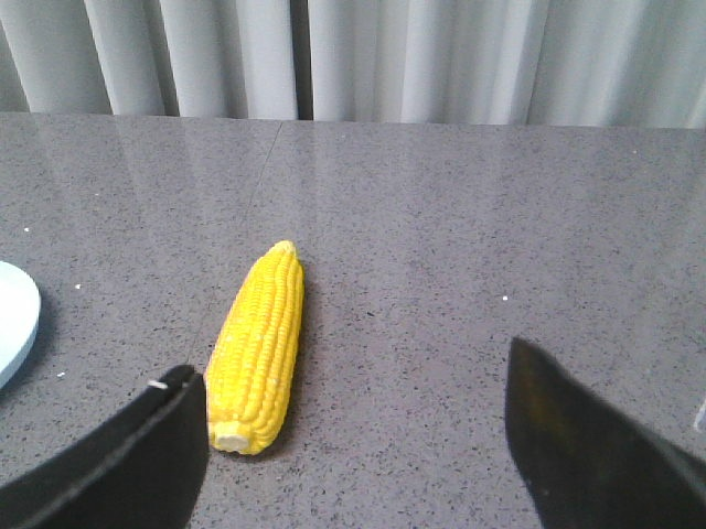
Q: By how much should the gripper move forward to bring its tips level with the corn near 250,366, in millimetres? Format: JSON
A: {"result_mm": 167}
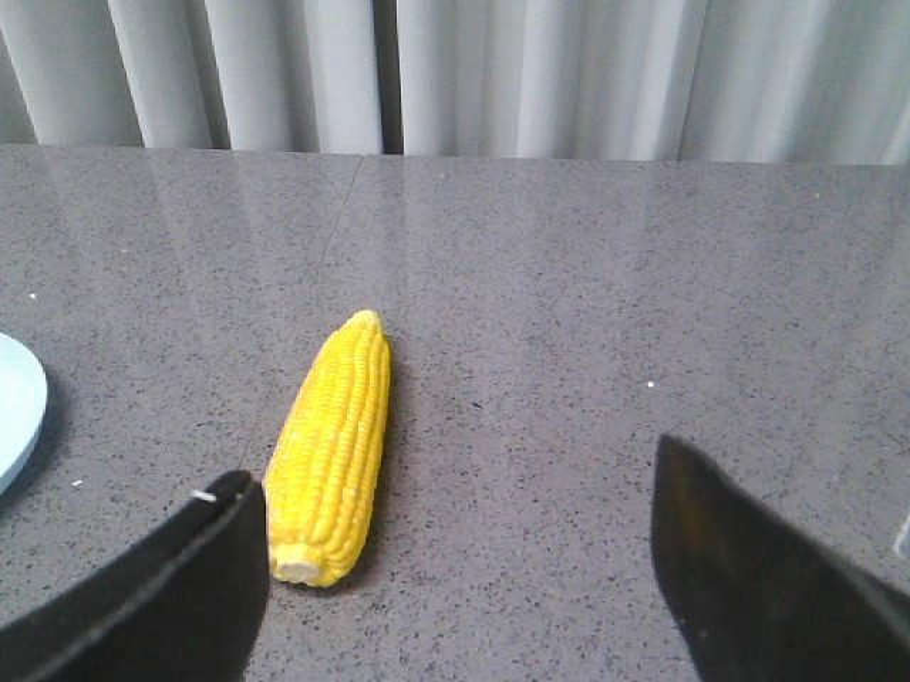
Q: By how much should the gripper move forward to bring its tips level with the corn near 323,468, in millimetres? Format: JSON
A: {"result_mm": 167}
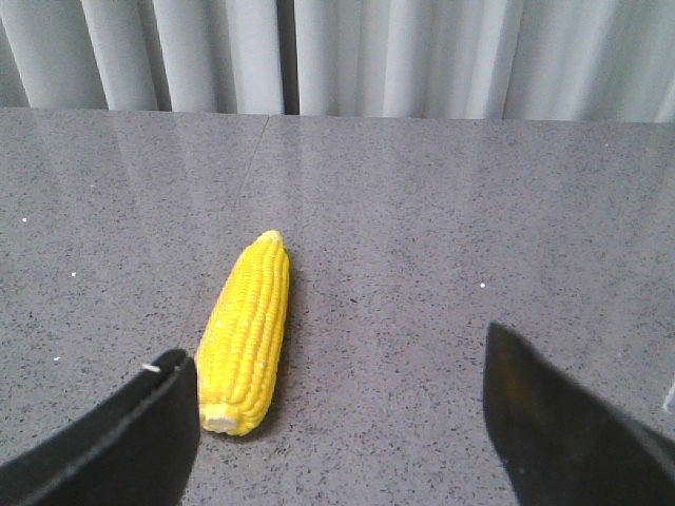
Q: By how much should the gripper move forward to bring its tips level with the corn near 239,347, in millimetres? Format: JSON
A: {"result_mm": 167}
